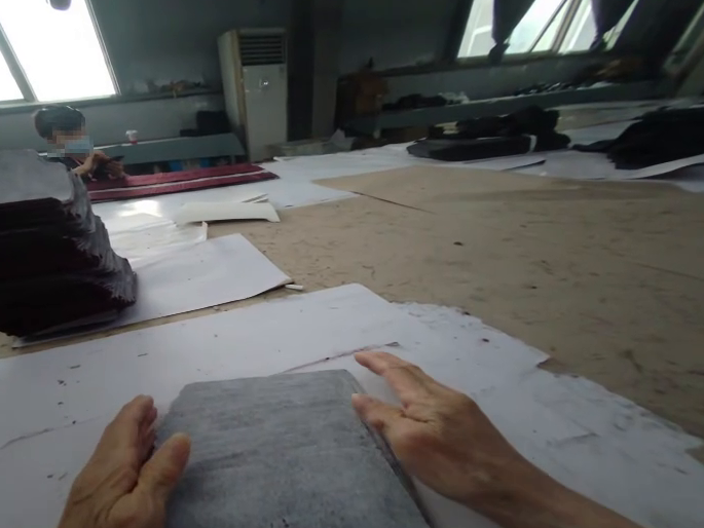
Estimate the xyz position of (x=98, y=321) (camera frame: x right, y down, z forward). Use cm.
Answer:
(-31.8, 9.3, 34.3)

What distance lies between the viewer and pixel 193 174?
131.8cm

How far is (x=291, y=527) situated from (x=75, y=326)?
36.8 centimetres

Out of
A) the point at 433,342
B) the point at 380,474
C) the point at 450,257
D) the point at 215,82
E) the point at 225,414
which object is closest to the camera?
the point at 380,474

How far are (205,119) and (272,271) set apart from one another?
420.9 centimetres

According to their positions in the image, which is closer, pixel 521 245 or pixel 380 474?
pixel 380 474

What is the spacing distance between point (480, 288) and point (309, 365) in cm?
26.6

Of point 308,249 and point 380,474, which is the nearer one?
point 380,474

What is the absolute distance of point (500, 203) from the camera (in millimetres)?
846

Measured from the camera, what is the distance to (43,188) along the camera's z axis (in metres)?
0.28

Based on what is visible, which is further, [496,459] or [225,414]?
[225,414]

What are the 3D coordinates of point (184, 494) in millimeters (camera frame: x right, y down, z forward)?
(-98, 194, 163)

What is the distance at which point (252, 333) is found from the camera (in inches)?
13.99

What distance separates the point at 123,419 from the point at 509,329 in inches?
14.89

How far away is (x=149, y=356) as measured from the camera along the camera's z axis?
29.8 centimetres

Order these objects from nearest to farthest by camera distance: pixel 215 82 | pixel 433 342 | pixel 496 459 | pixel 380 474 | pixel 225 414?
pixel 496 459
pixel 380 474
pixel 225 414
pixel 433 342
pixel 215 82

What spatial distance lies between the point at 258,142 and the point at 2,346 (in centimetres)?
385.3

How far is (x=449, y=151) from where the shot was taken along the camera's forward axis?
1.40 meters

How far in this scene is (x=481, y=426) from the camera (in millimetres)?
202

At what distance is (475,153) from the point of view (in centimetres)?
138.5

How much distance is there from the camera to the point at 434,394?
0.21m

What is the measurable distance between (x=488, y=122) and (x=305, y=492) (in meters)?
1.66

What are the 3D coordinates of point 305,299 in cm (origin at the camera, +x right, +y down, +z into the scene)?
(-5.9, 6.1, 43.8)
